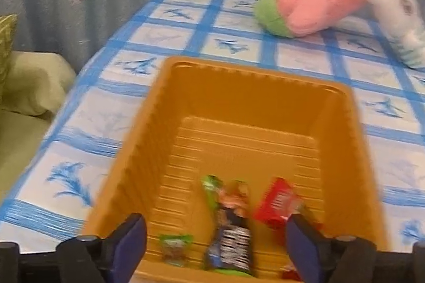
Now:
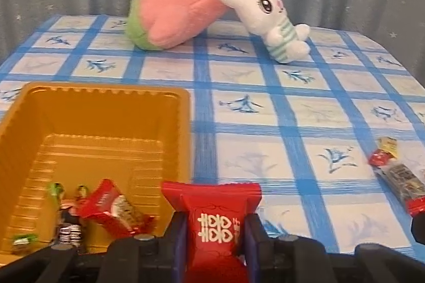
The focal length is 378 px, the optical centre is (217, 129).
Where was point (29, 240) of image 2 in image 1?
[184, 242]
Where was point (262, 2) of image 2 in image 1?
[402, 3]
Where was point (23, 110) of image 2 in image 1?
[169, 87]
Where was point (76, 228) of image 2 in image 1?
[245, 232]
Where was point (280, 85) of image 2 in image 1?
[415, 91]
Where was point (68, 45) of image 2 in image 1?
[191, 19]
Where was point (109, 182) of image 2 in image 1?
[282, 181]
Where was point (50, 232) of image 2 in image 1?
[206, 233]
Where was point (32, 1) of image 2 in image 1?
out of view
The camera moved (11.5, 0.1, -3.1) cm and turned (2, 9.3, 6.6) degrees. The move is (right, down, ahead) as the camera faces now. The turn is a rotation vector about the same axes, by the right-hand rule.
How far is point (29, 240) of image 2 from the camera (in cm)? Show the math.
Match in image 1: (184, 242)
Lens distortion: too large to triangulate
Depth ~ 31.1 cm
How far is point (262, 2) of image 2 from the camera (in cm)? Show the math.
Match in image 1: (402, 3)
Lens distortion: too large to triangulate
Depth ~ 63.3 cm
